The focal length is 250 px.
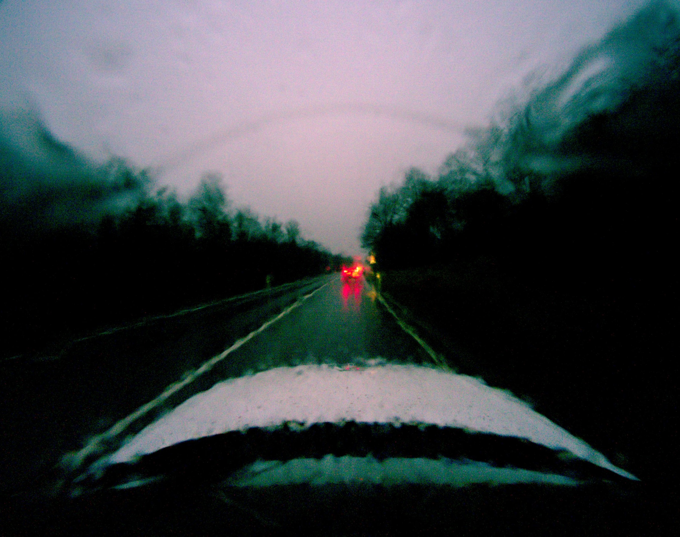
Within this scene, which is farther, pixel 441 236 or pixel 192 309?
pixel 441 236

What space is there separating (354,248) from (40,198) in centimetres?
2872

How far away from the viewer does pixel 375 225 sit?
3495 cm

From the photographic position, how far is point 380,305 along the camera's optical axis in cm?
3512

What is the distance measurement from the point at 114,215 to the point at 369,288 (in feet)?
89.3

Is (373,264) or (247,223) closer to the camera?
(373,264)

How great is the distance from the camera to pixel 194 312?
981 centimetres

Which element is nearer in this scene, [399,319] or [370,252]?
[399,319]

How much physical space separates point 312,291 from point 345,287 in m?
10.7

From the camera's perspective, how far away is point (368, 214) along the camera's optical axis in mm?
34791

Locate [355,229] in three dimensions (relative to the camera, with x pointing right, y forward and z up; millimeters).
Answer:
(1553, 35335, 5144)

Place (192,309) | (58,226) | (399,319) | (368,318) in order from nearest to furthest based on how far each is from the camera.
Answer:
(399,319) → (192,309) → (58,226) → (368,318)

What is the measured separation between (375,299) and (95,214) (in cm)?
2915

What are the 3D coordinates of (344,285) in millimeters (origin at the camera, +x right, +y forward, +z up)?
(-72, 26207, -1899)

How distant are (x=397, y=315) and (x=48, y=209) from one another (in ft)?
81.3

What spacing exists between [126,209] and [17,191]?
482 centimetres

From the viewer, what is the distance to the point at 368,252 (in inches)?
1397

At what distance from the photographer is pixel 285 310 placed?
29.7 feet

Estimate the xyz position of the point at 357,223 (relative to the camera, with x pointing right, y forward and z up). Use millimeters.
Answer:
(1776, 35234, 5920)

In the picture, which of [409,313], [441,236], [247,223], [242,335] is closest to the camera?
[242,335]

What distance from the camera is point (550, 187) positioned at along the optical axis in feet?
27.0

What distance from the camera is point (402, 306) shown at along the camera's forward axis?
9.90 meters

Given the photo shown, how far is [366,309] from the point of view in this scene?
116ft
